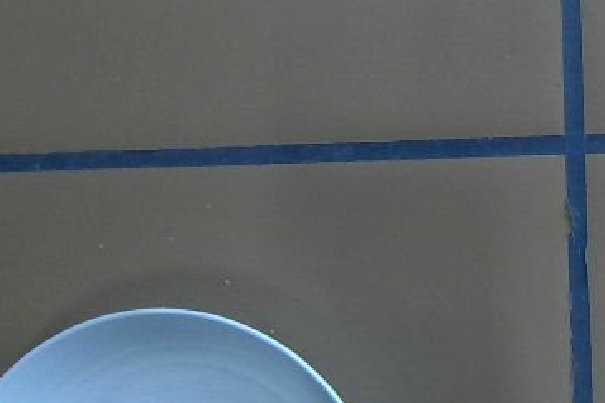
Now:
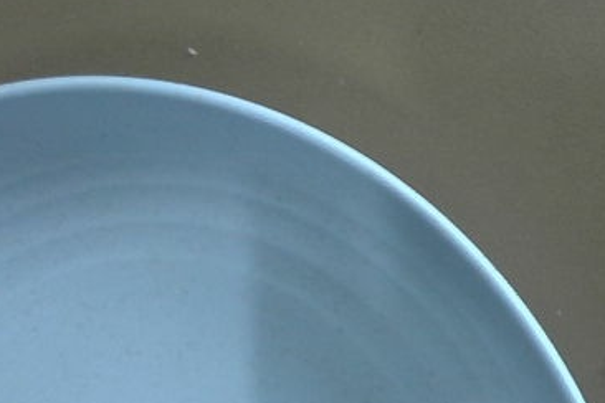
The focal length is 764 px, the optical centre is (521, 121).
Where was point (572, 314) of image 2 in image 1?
out of view
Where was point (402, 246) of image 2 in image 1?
[312, 391]
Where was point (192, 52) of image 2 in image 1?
[226, 281]
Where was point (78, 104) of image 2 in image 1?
[177, 315]
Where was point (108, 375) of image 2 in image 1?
out of view
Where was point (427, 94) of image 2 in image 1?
[333, 315]
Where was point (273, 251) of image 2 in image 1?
[255, 382]
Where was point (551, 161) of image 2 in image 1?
[385, 353]
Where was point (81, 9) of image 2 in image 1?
[174, 252]
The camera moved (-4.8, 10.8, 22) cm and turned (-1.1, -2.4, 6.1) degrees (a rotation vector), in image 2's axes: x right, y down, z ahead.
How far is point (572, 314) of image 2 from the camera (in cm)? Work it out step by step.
Match in image 1: out of view, so can't triangulate
Depth ≈ 17.3 cm
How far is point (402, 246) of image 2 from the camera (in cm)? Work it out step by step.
Match in image 1: (312, 391)
Lens distortion: small
Corrected for the turn = (312, 391) rotated by (1.1, 2.4, -6.1) degrees = (376, 391)
Disparity in y = 391 − 246 = 145 px
Pixels from centre = 391 − 121 = 270 px
Depth = (focal length × move down − pixels from centre × move ahead) / disparity = (764 × 10.8 − 270 × 22) / 145 = (8251.2 − 5940) / 145 = 2311.2 / 145 = 15.9 cm
